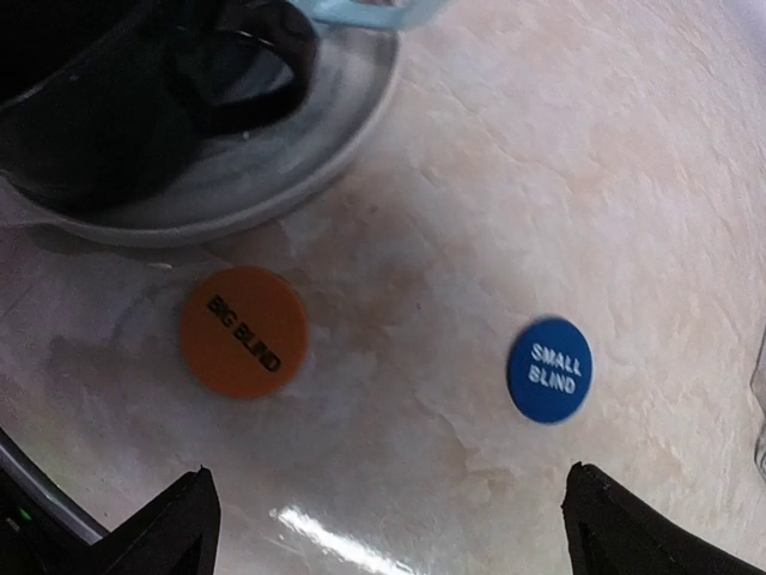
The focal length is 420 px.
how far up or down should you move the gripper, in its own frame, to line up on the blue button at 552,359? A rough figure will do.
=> Down 1 inch
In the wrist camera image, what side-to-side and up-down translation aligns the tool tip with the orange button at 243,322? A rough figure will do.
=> Left 2 inches, up 0 inches
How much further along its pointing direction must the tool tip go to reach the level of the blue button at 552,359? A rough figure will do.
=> 3 inches
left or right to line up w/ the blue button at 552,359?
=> Right
